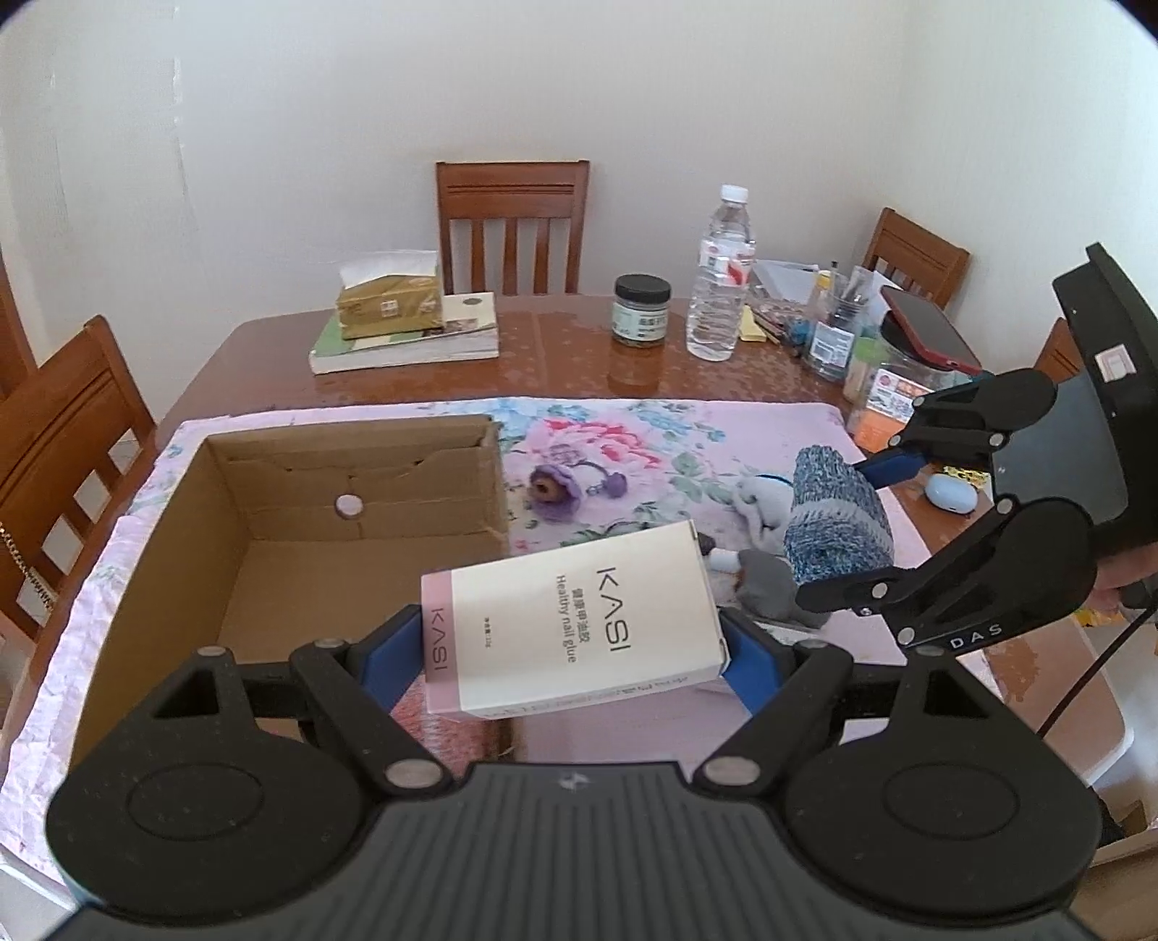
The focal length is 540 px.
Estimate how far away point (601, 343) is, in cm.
67.1
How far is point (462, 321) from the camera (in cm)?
64.6
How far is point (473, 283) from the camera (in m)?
1.332
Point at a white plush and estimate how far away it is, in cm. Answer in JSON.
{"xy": [761, 501], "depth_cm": 39.5}
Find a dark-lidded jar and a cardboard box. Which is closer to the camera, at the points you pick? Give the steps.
Dark-lidded jar: at (641, 295), depth ≈ 62.0 cm
Cardboard box: at (251, 563), depth ≈ 36.8 cm
Comparison: 36.8 < 62.0
Closer: cardboard box
